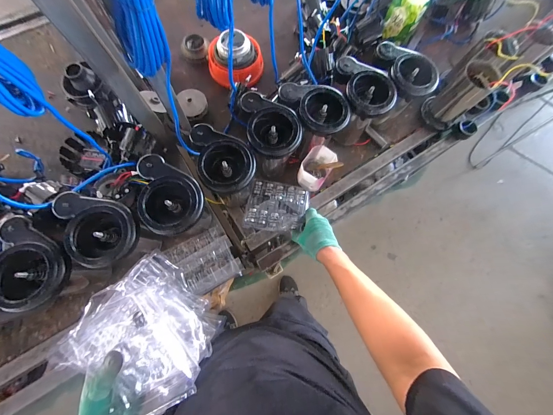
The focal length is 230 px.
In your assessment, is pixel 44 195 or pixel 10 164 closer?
pixel 44 195

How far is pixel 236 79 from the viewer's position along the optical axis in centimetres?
69.8

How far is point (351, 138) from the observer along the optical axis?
0.70 m

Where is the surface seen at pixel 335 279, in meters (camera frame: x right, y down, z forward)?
(0.116, 0.143, 0.461)

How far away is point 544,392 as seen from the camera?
1.19m

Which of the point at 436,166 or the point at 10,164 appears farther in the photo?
the point at 436,166

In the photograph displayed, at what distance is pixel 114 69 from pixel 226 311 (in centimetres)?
114.1

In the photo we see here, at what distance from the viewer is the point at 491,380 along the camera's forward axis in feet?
4.09

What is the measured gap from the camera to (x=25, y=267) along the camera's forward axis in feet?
1.36

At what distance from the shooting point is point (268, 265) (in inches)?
23.84

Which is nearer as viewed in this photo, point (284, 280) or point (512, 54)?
point (512, 54)

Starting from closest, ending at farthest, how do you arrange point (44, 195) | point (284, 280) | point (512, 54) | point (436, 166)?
point (44, 195)
point (512, 54)
point (284, 280)
point (436, 166)

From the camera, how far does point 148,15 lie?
324 mm

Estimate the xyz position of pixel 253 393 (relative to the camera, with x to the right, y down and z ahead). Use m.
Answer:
(-0.027, 0.225, 0.282)

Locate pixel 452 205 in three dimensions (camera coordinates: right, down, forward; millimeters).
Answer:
(1131, -11, 1493)

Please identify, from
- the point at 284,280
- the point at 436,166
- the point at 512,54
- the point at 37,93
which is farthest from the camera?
the point at 436,166

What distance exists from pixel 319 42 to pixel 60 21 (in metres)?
0.57

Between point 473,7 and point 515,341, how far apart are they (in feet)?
5.34

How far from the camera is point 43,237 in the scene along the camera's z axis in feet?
1.38

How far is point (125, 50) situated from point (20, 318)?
0.64m

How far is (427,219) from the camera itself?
4.825ft

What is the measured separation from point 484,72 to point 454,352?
1.46 meters

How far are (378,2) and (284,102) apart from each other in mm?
599
